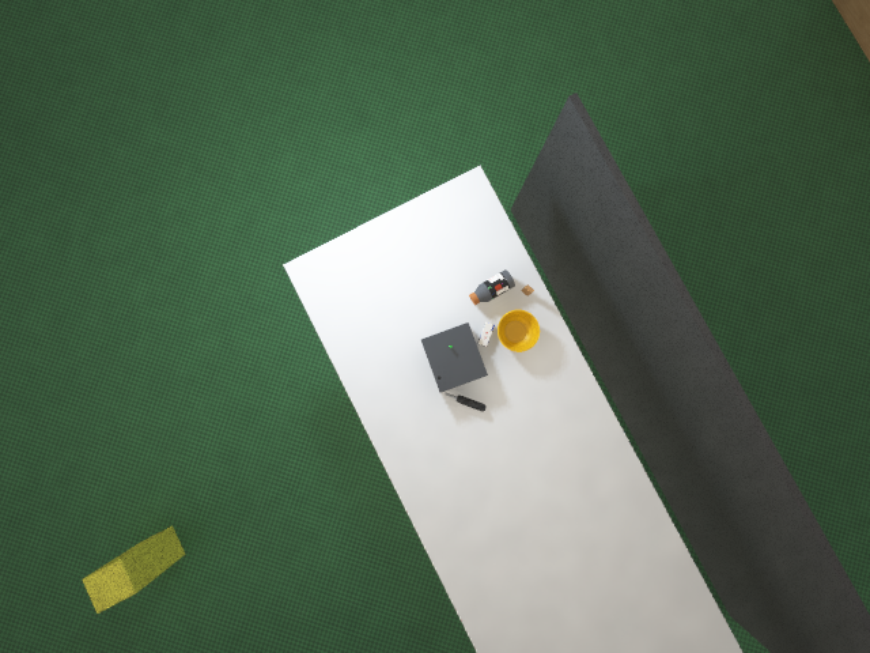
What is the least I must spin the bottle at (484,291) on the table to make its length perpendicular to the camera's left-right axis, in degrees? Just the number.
61
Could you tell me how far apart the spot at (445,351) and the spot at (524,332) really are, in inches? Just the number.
8.1
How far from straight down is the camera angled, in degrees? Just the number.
4
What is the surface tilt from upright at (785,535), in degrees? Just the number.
0
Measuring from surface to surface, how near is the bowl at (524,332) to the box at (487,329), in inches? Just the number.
0.5
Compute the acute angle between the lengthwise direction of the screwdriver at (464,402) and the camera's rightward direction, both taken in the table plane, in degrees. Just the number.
20
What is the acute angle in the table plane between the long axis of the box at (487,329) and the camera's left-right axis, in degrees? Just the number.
69
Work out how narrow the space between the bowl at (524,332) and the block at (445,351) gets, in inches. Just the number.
2.2
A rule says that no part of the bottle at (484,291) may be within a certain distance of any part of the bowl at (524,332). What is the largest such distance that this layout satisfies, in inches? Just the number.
1.9
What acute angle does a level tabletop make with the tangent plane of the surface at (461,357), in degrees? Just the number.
0
